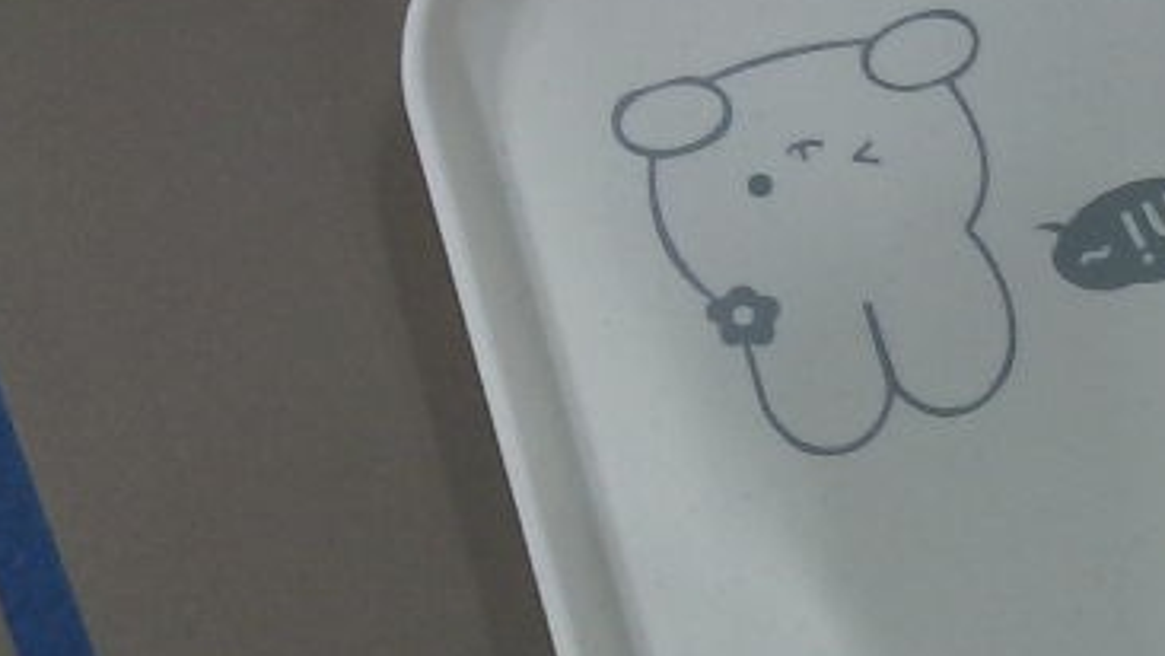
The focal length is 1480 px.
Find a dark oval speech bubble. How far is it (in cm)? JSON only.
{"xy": [1141, 234], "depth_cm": 23.3}
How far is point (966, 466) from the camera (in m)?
0.224
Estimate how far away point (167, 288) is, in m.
0.221
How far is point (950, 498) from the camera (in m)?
0.223
